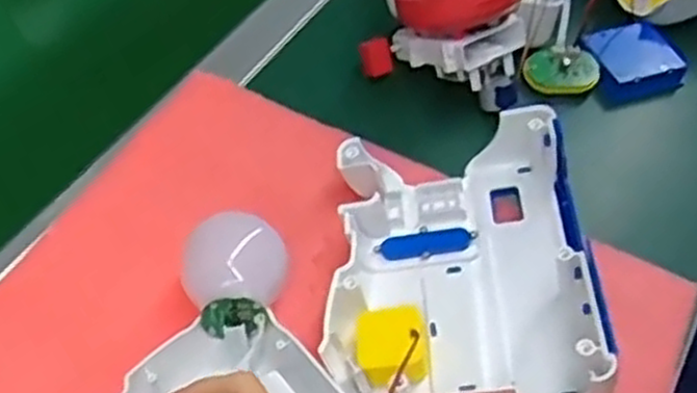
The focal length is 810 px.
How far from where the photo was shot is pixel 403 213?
50.5cm

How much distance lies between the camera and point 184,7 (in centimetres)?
86.1

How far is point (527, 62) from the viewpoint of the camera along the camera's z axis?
24.05 inches

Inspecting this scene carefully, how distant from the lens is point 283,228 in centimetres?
50.2

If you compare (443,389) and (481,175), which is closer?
(443,389)

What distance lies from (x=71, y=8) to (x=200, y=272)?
1.232ft

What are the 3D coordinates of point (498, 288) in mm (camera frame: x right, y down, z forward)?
(85, 52, 462)

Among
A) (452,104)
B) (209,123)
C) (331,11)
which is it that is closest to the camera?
(209,123)

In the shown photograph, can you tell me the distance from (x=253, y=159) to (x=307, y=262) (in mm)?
78

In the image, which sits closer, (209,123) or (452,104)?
(209,123)

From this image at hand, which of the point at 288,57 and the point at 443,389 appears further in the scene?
the point at 288,57

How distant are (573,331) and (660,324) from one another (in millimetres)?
77

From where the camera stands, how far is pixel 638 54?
623mm

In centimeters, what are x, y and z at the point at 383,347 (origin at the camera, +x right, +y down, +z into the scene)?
(1.9, 8.1, 43.4)

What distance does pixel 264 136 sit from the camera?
0.53 m

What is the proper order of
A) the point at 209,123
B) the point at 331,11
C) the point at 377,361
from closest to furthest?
the point at 377,361
the point at 209,123
the point at 331,11

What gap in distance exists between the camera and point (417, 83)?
606 mm

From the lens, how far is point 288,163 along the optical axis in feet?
1.72

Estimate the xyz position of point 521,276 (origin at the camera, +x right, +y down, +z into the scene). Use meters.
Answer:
(0.098, 0.045, 0.464)

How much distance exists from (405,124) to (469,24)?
10.3 cm

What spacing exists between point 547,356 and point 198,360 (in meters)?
0.18

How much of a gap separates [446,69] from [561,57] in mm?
95

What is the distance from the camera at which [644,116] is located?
614mm
